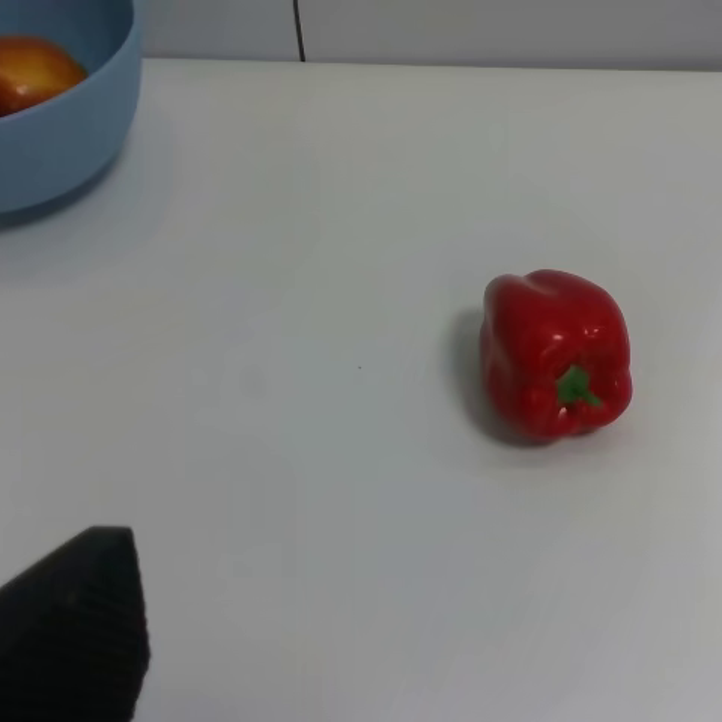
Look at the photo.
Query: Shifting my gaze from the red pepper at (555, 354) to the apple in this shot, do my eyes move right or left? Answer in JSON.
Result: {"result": "left"}
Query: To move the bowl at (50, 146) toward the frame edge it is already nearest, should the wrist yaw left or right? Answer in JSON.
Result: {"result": "right"}
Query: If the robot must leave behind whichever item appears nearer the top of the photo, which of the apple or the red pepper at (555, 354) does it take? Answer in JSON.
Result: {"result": "the red pepper"}
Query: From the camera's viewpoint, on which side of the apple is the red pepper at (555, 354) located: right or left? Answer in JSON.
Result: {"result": "right"}
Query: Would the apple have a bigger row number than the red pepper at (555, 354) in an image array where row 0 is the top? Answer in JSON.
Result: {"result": "no"}
